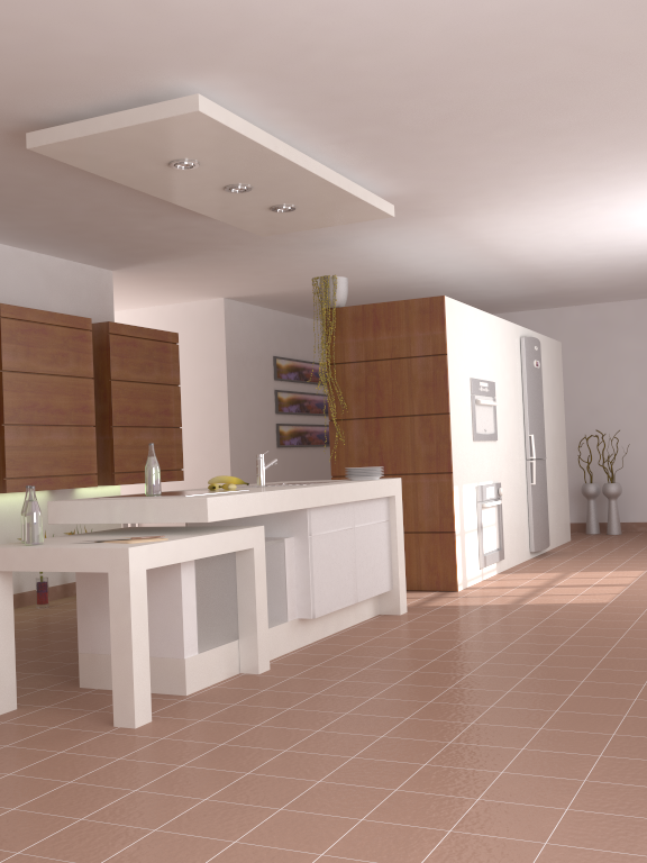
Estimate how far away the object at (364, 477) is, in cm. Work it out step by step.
Edge pixels: (346, 477), (382, 476)
True size ≈ 21.2 cm
Size in pixels = √((382 − 346)² + (477 − 476)²) = 36 px
Focal length ≈ 1000 px
Distance = focal length × true size / size in pixels = 1000 × 21.2 / 36 = 588.9 cm
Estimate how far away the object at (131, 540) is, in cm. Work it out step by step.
Edge pixels: (95, 540), (166, 539)
True size ≈ 27.5 cm
Size in pixels = √((166 − 95)² + (540 − 539)²) = 71 px
Distance = focal length × true size / size in pixels = 1000 × 27.5 / 71 = 387.3 cm
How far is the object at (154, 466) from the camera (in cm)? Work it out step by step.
Edge pixels: (151, 442), (153, 496)
True size ≈ 23.6 cm
Size in pixels = √((153 − 151)² + (496 − 442)²) = 54 px
Distance = focal length × true size / size in pixels = 1000 × 23.6 / 54 = 437.0 cm
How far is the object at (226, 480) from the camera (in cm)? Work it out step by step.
Edge pixels: (208, 483), (248, 483)
True size ≈ 19.5 cm
Size in pixels = 248 − 208 = 40 px
Distance = focal length × true size / size in pixels = 1000 × 19.5 / 40 = 487.5 cm
